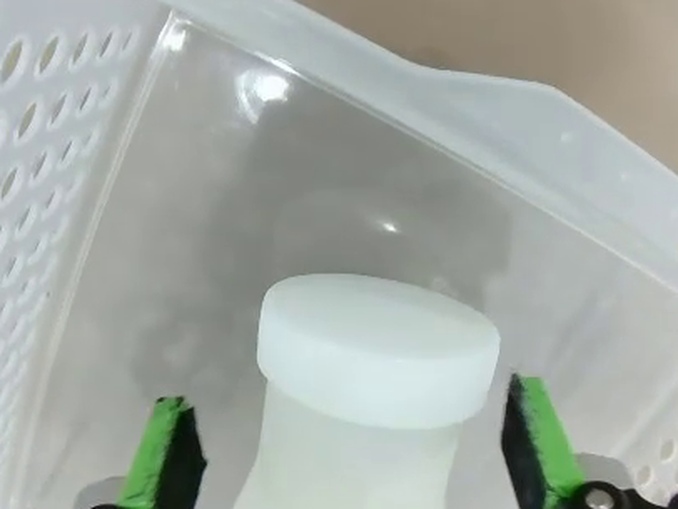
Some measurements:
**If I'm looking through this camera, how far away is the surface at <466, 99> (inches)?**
~2.6 in

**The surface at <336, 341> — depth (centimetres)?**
~11.8 cm

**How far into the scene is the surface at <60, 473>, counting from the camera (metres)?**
~0.183 m

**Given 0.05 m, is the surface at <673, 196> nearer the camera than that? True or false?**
false

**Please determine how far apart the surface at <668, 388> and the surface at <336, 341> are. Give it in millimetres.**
~127 mm

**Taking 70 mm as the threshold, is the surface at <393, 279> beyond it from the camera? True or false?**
true

